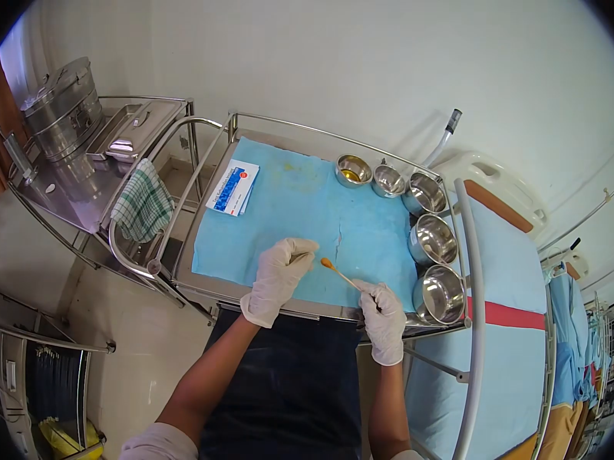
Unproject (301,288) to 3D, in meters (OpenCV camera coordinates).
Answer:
(-0.009, 0.097, 0.384)

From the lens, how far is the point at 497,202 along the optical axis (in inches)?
30.09

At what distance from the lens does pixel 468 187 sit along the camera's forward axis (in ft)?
2.61

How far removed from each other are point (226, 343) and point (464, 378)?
0.51m

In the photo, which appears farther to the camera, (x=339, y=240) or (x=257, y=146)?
(x=257, y=146)

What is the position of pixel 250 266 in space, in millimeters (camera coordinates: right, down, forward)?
(-94, 60, 382)

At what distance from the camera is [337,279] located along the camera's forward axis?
0.41 metres

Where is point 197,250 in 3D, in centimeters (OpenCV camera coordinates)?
(-18.6, 3.4, 36.8)

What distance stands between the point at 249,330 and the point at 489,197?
1.02 meters

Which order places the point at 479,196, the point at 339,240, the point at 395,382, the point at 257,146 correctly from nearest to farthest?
the point at 395,382 < the point at 339,240 < the point at 257,146 < the point at 479,196

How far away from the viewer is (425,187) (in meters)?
0.53

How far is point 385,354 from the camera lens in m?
0.33

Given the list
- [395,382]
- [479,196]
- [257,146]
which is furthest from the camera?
[479,196]

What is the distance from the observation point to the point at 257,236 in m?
0.41

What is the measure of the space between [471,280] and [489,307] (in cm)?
29.6

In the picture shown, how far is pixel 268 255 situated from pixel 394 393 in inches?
12.45

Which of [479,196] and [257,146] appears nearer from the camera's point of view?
[257,146]

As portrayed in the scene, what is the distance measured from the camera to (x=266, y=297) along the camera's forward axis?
31.0 cm

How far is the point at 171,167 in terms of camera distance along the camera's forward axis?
1.39m

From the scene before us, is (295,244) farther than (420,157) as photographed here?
No

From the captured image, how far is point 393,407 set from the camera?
30.1cm

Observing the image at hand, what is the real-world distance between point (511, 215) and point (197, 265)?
1.16 meters

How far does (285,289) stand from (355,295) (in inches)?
5.59
